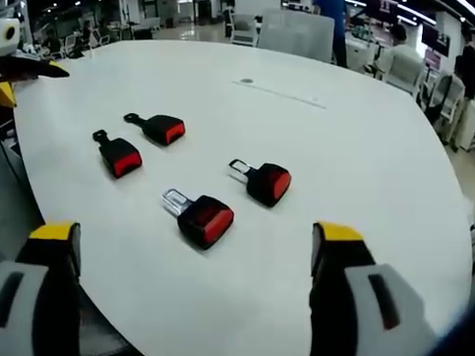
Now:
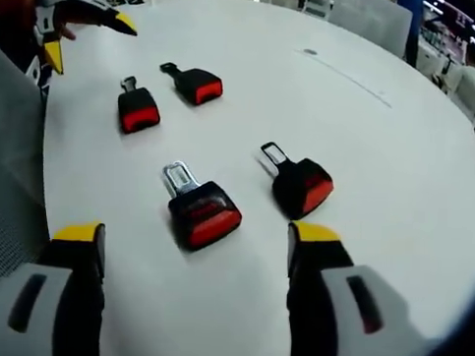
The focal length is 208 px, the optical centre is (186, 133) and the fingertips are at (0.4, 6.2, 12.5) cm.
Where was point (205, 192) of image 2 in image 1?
[201, 203]
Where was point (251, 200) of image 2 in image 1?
[234, 201]
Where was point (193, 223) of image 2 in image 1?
[203, 226]
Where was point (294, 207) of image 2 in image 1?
[267, 197]
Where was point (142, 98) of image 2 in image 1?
[122, 146]
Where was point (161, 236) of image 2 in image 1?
[178, 245]
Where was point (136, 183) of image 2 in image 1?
[141, 214]
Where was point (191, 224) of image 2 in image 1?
[201, 228]
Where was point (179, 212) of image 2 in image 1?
[187, 223]
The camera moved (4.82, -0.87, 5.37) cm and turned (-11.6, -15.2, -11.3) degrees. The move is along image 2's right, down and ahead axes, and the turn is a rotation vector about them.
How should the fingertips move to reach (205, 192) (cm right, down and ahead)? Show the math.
In image 1: (201, 203)
Lens distortion: small
With the camera's turn undone = (201, 203) rotated by (11.6, 15.2, 11.3) degrees = (246, 168)
Parallax in x = 246 - 205 = 41 px
Pixels from centre = 246 - 186 = 60 px
Depth = (focal length * move right - pixels from centre * move ahead) / parallax = (208 * 4.82 - 60 * 5.37) / 41 = (1002.56 - 322.2) / 41 = 680.36 / 41 = 16.6 cm
Right of the camera = (x - centre x) * depth / focal length = (205 - 186) * 16.6 / 208 = 1.5 cm
Down from the camera = (y - centre y) * depth / focal length = (192 - 133) * 16.6 / 208 = 4.7 cm
Offset = (right, down, depth) - fingertips = (1.5, 4.7, 16.6) - (0.4, 6.2, 12.5) = (1.1, -1.5, 4.1) cm
Would closing now pinch that exact spot? no
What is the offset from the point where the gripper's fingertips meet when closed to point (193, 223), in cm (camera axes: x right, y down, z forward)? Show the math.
In image 1: (203, 226)
Lens distortion: small
With the camera's turn undone = (203, 226) rotated by (11.6, 15.2, 11.3) degrees = (243, 189)
Parallax in x = 243 - 193 = 50 px
Pixels from centre = 243 - 186 = 57 px
Depth = (focal length * move right - pixels from centre * move ahead) / parallax = (208 * 4.82 - 57 * 5.37) / 50 = (1002.56 - 306.09) / 50 = 696.47 / 50 = 13.9 cm
Right of the camera ≈ 0.5 cm
Down from the camera ≈ 6.4 cm
Offset = (right, down, depth) - fingertips = (0.5, 6.4, 13.9) - (0.4, 6.2, 12.5) = (0.1, 0.2, 1.4) cm
Would closing now pinch that exact spot? maybe
